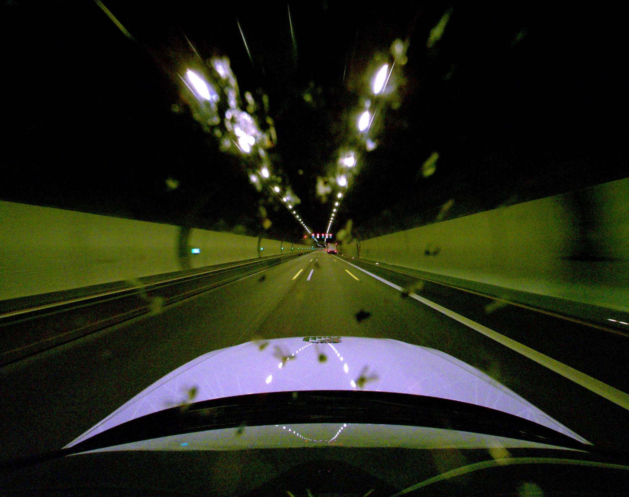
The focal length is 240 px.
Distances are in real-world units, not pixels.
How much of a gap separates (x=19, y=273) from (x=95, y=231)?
301 centimetres

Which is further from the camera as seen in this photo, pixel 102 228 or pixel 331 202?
pixel 331 202

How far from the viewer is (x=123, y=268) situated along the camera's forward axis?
11.4 m

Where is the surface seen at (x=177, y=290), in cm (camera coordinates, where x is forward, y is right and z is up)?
(718, -430, -130)

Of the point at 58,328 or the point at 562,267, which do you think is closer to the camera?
the point at 58,328

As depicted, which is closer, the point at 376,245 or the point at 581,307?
the point at 581,307

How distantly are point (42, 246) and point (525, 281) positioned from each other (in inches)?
657

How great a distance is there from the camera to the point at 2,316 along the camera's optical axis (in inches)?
224

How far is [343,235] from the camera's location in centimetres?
6272

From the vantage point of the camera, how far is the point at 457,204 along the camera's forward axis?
1129cm

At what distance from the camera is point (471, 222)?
10.9 meters

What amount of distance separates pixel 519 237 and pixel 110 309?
12.1 m

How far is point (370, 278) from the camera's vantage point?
473 inches

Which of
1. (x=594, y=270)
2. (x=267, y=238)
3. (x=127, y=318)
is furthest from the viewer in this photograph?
(x=267, y=238)

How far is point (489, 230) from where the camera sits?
9813 mm

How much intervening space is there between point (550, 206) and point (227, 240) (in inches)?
933

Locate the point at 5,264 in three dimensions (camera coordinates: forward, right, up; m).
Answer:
(7.25, -9.66, -0.53)

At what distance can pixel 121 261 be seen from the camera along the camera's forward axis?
11.4m

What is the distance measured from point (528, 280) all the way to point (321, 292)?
22.7 ft

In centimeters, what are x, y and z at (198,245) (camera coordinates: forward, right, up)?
(1869, -955, 13)

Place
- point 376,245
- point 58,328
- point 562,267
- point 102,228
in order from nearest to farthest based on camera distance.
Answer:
point 58,328 < point 562,267 < point 102,228 < point 376,245

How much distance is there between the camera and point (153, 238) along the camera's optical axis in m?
13.6

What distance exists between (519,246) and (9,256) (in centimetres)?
1684
